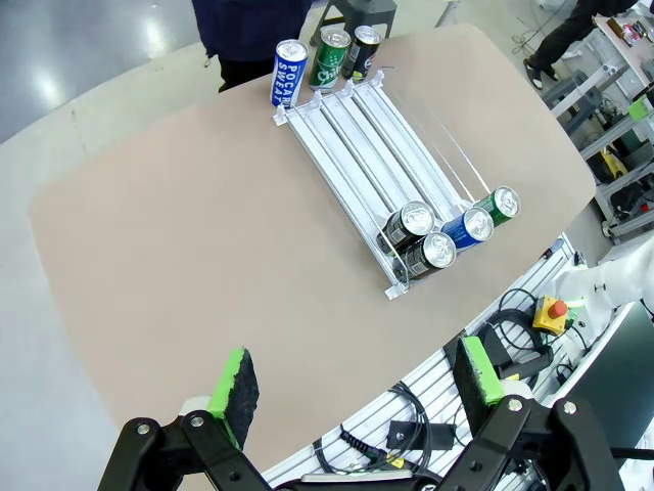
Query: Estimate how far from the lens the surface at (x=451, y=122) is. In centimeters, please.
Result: 72.6 cm
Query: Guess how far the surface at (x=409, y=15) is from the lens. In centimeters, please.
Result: 206.6 cm
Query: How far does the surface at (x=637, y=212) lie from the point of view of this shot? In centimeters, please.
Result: 176.1 cm
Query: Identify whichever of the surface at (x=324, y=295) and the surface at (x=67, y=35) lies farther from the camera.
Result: The surface at (x=67, y=35)
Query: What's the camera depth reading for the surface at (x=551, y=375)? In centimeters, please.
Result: 78.1 cm
